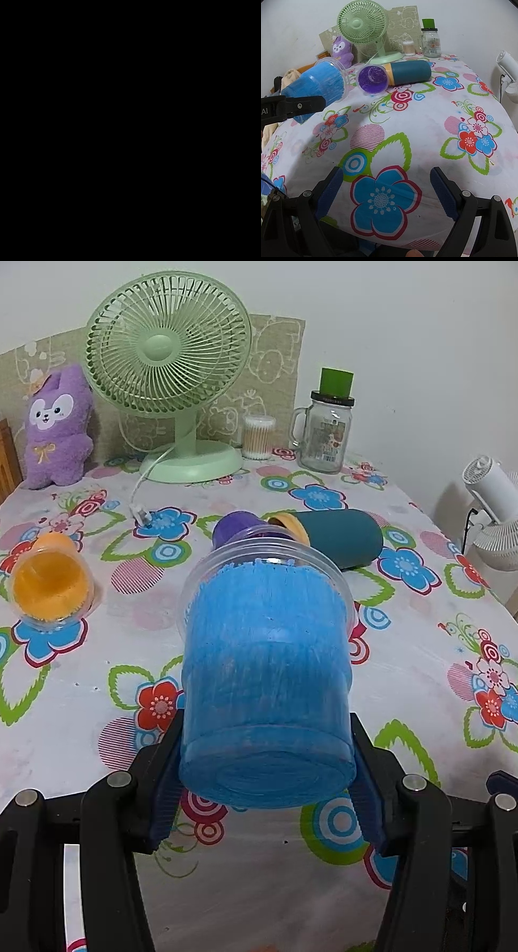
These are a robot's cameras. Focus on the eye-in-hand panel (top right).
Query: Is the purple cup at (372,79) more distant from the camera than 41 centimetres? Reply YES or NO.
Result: NO.
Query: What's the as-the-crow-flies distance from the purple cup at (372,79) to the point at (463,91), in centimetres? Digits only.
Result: 23.5
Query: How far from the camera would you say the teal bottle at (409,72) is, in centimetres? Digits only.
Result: 26.5
